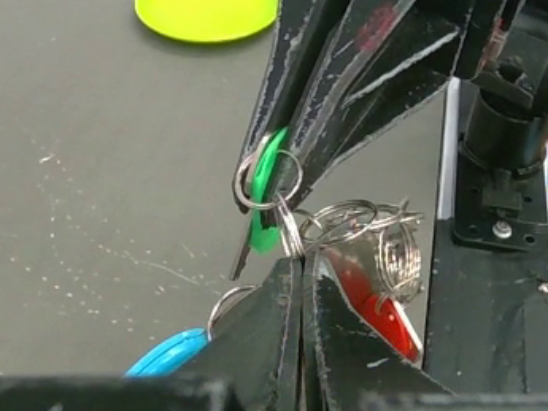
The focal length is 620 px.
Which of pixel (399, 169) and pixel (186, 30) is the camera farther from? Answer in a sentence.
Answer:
Pixel (186, 30) is more distant.
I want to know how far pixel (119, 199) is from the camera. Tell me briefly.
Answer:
Approximately 47.8cm.
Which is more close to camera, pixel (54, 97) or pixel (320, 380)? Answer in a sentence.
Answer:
Pixel (320, 380) is closest.
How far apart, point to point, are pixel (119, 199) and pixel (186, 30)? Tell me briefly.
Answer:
About 22.3cm apart.
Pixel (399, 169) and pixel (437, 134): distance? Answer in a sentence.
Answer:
My estimate is 5.7cm.
